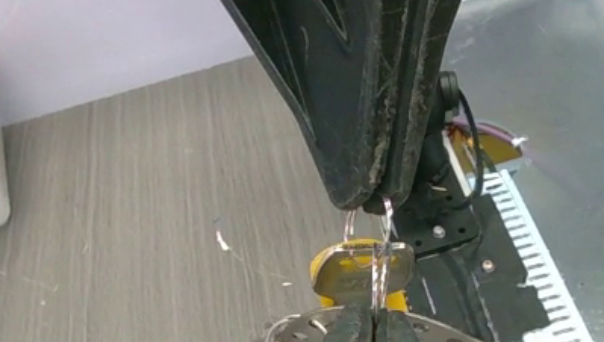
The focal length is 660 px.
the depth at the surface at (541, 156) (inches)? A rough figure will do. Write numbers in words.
Twenty-four inches.
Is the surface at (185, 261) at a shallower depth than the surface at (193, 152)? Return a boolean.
True
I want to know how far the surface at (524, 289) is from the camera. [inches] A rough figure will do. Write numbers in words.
Twenty inches.
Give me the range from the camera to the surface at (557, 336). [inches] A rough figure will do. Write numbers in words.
Nineteen inches.
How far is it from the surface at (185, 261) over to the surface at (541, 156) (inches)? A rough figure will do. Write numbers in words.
Fourteen inches.
